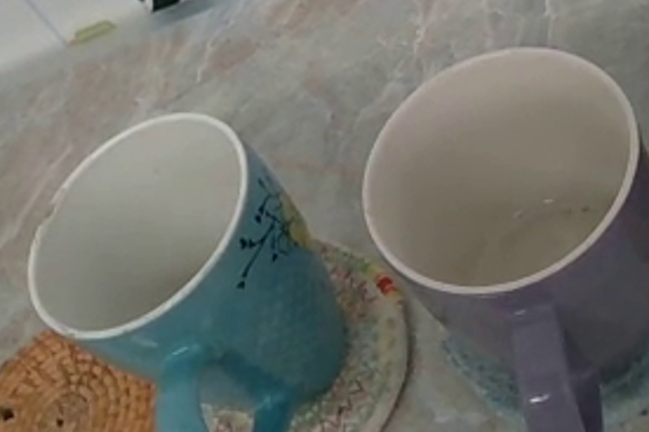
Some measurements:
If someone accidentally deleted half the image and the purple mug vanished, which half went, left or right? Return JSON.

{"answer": "right"}

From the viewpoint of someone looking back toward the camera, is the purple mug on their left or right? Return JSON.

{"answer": "left"}

